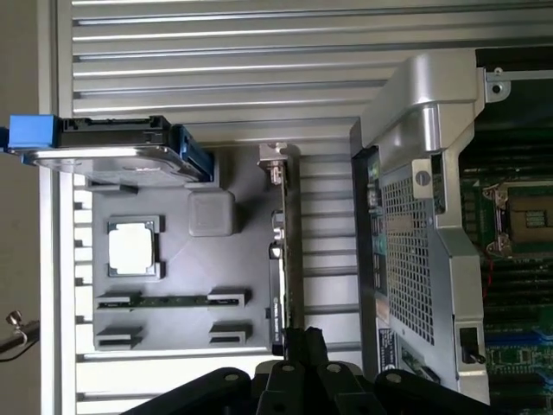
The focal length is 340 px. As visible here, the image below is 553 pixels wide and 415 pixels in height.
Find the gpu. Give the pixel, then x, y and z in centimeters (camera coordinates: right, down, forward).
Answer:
[286, 251], at (0.9, 3.2, 27.7)

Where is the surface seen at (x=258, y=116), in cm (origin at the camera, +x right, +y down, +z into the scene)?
(-1.8, -10.2, 36.6)

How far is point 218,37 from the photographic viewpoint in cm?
37.1

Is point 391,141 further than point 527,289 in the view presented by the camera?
No

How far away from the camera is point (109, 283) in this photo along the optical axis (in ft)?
1.141

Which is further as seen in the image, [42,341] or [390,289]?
[42,341]

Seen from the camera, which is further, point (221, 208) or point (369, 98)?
point (369, 98)

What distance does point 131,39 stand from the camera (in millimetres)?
372

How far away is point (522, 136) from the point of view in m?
0.341

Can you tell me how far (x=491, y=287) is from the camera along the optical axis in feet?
1.099

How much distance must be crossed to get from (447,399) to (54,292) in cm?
38.8

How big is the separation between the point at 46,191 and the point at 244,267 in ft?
0.748

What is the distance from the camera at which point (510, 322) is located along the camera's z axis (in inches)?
13.15

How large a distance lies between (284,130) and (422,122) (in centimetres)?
18.3

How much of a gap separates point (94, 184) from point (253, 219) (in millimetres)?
155

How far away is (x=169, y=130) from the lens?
21.6 centimetres

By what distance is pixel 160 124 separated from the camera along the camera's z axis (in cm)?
20.8

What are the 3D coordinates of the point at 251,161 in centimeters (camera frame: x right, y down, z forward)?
(-2.6, -5.3, 35.9)
